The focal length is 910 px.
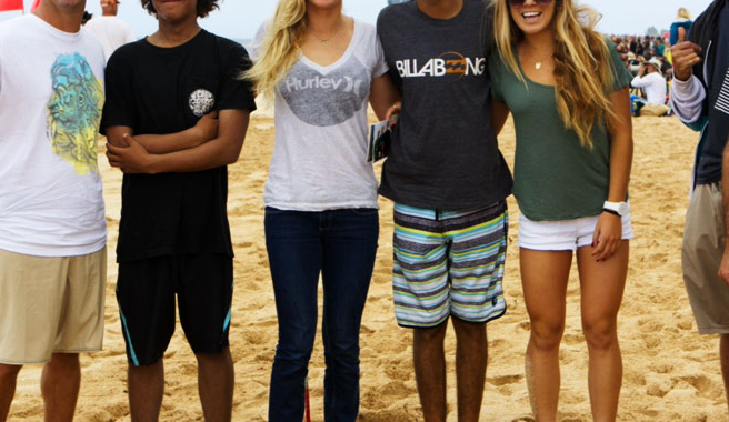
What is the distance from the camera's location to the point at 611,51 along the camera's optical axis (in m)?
3.45

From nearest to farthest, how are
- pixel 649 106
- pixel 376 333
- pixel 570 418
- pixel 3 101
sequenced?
pixel 3 101 < pixel 570 418 < pixel 376 333 < pixel 649 106

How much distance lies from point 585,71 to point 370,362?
2.43m

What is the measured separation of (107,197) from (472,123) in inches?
292

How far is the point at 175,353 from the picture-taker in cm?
543

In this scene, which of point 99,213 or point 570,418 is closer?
point 99,213

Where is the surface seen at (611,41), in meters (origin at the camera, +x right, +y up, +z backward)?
(0.96, 0.66, -3.49)

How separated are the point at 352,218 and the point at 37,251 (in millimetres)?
1162

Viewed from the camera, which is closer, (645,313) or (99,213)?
(99,213)

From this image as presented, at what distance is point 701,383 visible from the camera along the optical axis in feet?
15.2

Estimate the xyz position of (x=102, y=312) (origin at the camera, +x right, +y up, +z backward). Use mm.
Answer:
(-1017, -396, -3629)

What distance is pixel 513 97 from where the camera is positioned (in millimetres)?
3454

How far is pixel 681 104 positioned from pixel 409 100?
3.83ft

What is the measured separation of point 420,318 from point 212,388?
871mm

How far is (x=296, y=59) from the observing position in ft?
11.5

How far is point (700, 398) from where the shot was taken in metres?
4.47

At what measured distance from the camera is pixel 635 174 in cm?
1037

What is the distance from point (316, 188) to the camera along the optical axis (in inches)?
138

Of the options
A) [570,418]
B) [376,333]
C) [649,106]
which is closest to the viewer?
[570,418]

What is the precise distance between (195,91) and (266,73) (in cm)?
28

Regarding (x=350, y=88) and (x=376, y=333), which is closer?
(x=350, y=88)

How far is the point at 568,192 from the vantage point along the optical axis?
11.3 feet

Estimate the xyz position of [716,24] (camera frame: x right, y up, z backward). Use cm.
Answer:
(143, 76, -362)
